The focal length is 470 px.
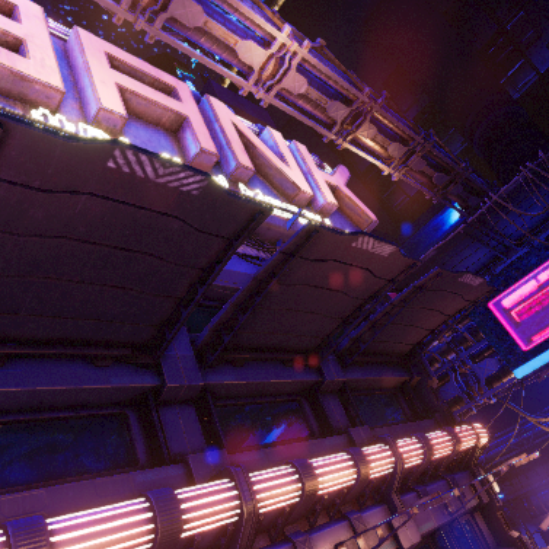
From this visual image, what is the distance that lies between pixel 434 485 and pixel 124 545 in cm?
975

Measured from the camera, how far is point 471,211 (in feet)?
107

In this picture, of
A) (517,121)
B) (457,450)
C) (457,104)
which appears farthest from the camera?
(457,104)

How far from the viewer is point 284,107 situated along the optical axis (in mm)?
20414

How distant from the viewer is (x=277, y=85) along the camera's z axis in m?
19.6

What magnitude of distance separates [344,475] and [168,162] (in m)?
7.35

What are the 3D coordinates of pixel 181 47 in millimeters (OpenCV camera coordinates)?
(-3012, -7544, 17176)

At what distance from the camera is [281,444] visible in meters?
11.1

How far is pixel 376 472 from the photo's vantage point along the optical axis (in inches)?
419

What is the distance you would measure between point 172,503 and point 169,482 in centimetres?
127

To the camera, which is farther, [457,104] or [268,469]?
[457,104]

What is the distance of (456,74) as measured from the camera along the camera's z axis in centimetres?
7064

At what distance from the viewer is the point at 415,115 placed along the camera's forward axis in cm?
7703

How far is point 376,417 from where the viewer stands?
14.6 metres

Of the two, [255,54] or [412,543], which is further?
[255,54]

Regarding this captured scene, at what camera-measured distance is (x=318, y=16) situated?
242ft

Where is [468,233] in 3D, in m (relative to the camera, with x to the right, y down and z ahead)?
(7.50, -1.52, 17.50)

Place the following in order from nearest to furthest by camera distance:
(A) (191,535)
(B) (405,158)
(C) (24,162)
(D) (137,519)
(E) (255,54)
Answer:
(C) (24,162) < (D) (137,519) < (A) (191,535) < (E) (255,54) < (B) (405,158)

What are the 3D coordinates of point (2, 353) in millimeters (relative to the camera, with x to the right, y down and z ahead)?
(-4313, 1315, 7887)

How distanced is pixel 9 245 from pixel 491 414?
50.3 meters

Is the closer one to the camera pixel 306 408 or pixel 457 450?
pixel 306 408

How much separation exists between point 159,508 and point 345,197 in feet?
47.3

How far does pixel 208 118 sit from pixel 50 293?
9707 millimetres
